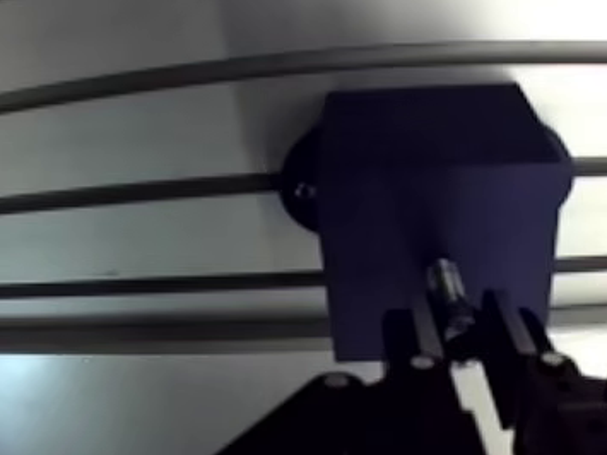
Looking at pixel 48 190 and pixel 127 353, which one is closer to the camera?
pixel 48 190

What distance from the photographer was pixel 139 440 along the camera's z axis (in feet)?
1.169

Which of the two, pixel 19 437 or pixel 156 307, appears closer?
pixel 156 307

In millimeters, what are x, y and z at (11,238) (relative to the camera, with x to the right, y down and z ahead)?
(-143, 4, 299)

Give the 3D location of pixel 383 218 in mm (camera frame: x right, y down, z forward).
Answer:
(24, -3, 196)

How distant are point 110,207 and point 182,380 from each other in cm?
9.8

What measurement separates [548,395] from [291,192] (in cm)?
15.9

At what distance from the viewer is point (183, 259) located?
0.973 ft

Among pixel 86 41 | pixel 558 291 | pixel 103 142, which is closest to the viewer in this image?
pixel 86 41

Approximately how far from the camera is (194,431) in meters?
0.347

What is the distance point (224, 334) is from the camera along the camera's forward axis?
314mm

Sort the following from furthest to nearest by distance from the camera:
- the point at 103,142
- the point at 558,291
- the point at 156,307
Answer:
the point at 156,307
the point at 558,291
the point at 103,142

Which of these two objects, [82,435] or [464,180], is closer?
[464,180]

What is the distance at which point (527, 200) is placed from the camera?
0.189 metres

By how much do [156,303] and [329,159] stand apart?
0.152 metres

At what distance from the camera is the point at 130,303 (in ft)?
1.033

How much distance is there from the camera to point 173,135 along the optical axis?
0.264m

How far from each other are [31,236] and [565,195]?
23.7 centimetres

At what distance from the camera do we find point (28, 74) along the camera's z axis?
253 mm

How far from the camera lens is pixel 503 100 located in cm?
22.5

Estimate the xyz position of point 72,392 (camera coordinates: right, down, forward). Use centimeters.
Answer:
(-12.8, 8.9, 33.8)

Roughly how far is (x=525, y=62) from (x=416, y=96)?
0.047 meters

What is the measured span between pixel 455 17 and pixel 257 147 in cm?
9.3
